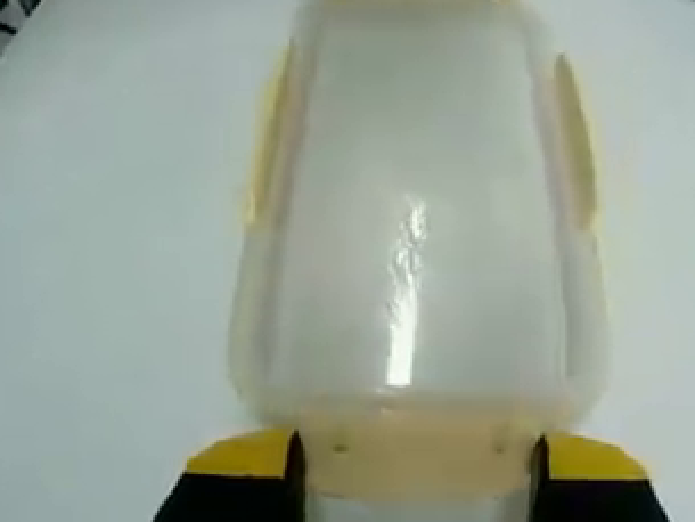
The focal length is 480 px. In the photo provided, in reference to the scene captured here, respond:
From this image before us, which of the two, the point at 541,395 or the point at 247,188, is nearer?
the point at 541,395

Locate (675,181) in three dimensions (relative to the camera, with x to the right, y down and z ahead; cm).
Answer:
(12.7, -2.8, 15.3)

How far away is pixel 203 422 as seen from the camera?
0.136 metres

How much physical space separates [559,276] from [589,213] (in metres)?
0.029

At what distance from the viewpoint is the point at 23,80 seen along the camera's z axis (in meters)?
0.210

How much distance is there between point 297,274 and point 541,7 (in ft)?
0.577

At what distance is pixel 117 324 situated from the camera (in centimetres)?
15.1

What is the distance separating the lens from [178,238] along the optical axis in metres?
0.162

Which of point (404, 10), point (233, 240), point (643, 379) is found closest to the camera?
point (643, 379)

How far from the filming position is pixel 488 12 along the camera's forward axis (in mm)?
175

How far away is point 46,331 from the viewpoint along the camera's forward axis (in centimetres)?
15.1

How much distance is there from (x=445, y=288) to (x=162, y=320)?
0.091 metres

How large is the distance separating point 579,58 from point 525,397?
6.01 inches

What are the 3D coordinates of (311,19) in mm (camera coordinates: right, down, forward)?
(-19, -106, 193)

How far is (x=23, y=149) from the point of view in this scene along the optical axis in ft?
0.617

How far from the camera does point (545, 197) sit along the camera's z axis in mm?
143

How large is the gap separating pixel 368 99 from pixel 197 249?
0.080 meters

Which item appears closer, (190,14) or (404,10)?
(404,10)

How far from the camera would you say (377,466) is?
4.38 inches

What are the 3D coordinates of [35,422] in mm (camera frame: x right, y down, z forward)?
(-112, 61, 138)

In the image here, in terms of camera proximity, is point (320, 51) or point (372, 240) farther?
point (320, 51)

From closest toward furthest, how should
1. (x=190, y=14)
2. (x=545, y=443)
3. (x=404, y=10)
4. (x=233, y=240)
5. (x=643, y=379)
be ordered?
(x=545, y=443) < (x=643, y=379) < (x=233, y=240) < (x=404, y=10) < (x=190, y=14)

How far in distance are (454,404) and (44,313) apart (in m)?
0.146
